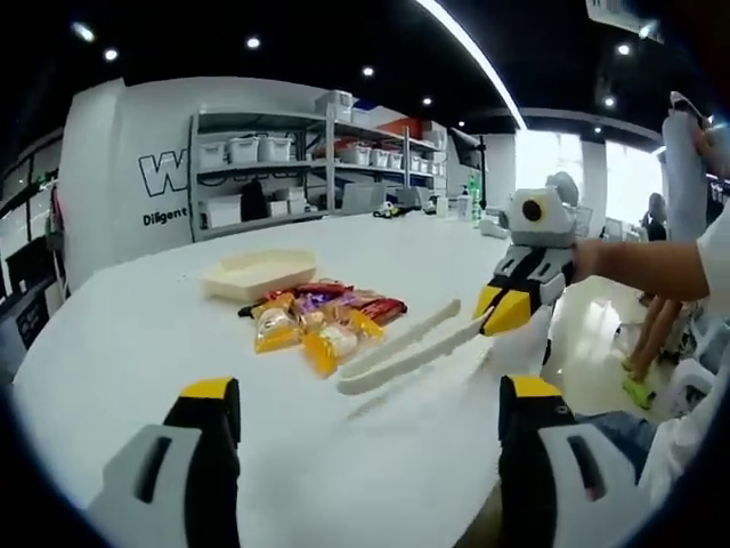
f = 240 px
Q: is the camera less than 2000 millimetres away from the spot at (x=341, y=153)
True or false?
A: false
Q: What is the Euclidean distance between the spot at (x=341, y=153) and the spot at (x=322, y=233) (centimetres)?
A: ~249 centimetres
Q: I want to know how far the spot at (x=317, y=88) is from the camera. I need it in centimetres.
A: ~263 centimetres
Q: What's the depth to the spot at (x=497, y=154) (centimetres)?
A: ~442 centimetres
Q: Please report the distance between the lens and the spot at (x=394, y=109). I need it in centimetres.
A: ~370 centimetres
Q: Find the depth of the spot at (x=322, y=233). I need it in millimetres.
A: ~864 millimetres
